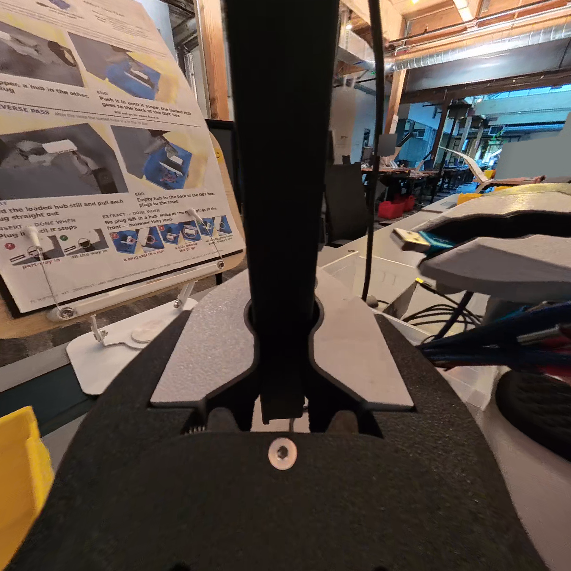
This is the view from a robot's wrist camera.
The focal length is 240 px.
In camera coordinates, the spot at <345, 390> has a depth of 2.6 in.
The camera is separated from the spot at <95, 355> by 15.1 in.
The depth gap between the spot at <299, 323> and the farther spot at <48, 210> is 6.8 in.
The range from the camera to the spot at <170, 103> is 13.8 in.
The estimated distance from the spot at <128, 210> to the spot at <4, 53> is 6.8 in.
